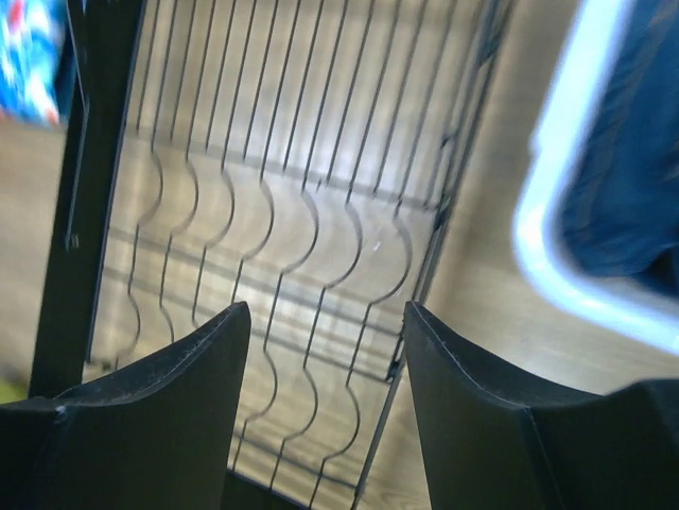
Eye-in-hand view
Question: distance from camera to point x=18, y=39? Reply in plain English.
Answer: Along the camera's viewing axis, point x=18, y=39 is 328 mm out.

Question: Report the depth value at point x=149, y=315. Reply in plain English.
Answer: Point x=149, y=315 appears at a camera distance of 389 mm.

Question: distance from camera to point x=195, y=199? Reply in plain English.
Answer: Point x=195, y=199 is at a depth of 359 mm.

Question: Quick one: depth of point x=62, y=118? Reply in plain English.
Answer: Point x=62, y=118 sits 353 mm from the camera.

Question: Camera distance of point x=437, y=136? Reply in plain English.
Answer: Point x=437, y=136 appears at a camera distance of 287 mm.

Question: Which is at less depth: point x=373, y=315 or point x=15, y=150? Reply in plain English.
Answer: Between point x=373, y=315 and point x=15, y=150, the one that comes first in depth is point x=373, y=315.

